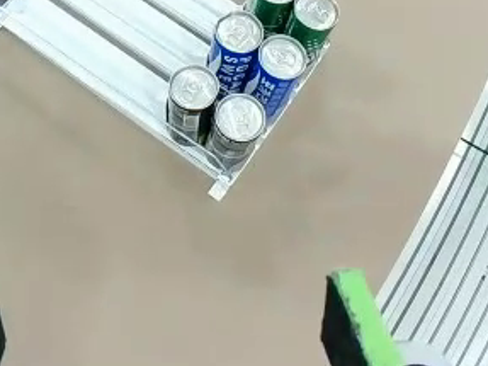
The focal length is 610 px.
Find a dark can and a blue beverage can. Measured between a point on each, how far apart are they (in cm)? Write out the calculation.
Dark can: at (192, 85), depth ≈ 62.5 cm
Blue beverage can: at (238, 31), depth ≈ 63.4 cm
Gap across the image ≈ 7.5 cm
Depth gap = 63.4 - 62.5 = 0.9 cm
Total distance = √(gap across the image² + depth gap²) = √(7.5² + 0.9²) = 7.6 cm
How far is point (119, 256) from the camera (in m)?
0.68
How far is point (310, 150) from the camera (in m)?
0.73
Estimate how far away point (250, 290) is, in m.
0.67
